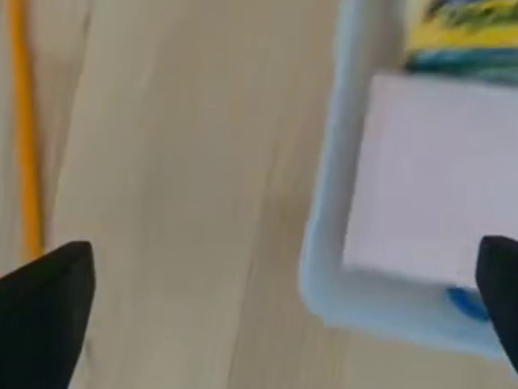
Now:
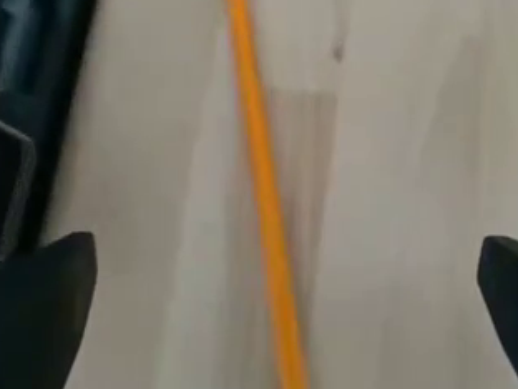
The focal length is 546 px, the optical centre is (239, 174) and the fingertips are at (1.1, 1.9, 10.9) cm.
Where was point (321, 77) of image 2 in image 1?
[74, 40]
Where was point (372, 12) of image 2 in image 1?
out of view
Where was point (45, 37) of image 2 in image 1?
out of view
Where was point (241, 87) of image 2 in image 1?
[14, 59]
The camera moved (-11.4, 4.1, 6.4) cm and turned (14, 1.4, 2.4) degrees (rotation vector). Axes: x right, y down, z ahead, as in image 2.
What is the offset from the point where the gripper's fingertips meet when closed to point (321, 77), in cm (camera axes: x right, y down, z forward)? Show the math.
In image 1: (74, 40)
Lens distortion: small
Corrected for the turn = (74, 40) rotated by (-14, -1.4, -2.4) degrees = (61, 183)
Shift in x = 61 − 321 = -260 px
Pixels from centre = 61 − 239 = -178 px
Depth = (focal length × move right − pixels from centre × move ahead) / shift = (546 × (-11.4) − (-178) × 6.4) / (-260) = (-6224.4 − (-1139.2)) / (-260) = -5085.2 / (-260) = 19.6 cm
Right of the camera = (x − centre x) × depth / focal length = (321 − 239) × 19.6 / 546 = 2.9 cm
Down from the camera = (y − centre y) × depth / focal length = (77 − 174) × 19.6 / 546 = -3.5 cm
Offset = (right, down, depth) − fingertips = (2.9, -3.5, 19.6) − (1.1, 1.9, 10.9) = (1.8, -5.4, 8.7) cm
Between the fingers? no
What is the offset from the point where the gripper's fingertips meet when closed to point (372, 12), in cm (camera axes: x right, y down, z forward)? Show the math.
In image 1: out of view, so can't triangulate
Depth by eye ≈ 19.6 cm
Right of the camera = (x − centre x) × depth / focal length = (372 − 239) × 19.6 / 546 = 4.8 cm
Down from the camera = (y − centre y) × depth / focal length = (12 − 174) × 19.6 / 546 = -5.8 cm
Offset = (right, down, depth) − fingertips = (4.8, -5.8, 19.6) − (1.1, 1.9, 10.9) = (3.7, -7.7, 8.7) cm
Between the fingers? no
